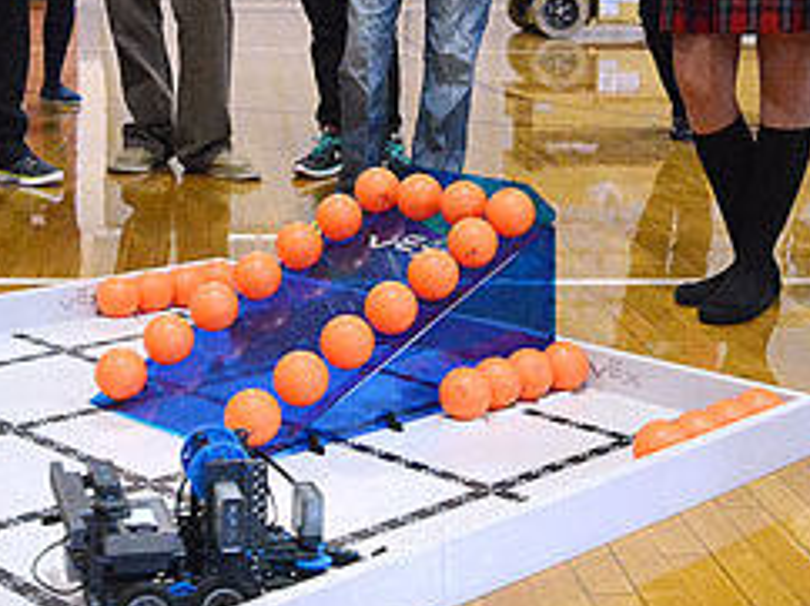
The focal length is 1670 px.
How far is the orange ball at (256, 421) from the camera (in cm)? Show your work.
Endpoints: (252, 388), (252, 448)
Real size ≈ 8.2 cm
Size in pixels = 448 - 388 = 60 px
Depth = focal length * real size / size in pixels = 1670 * 8.2 / 60 = 228.2 cm
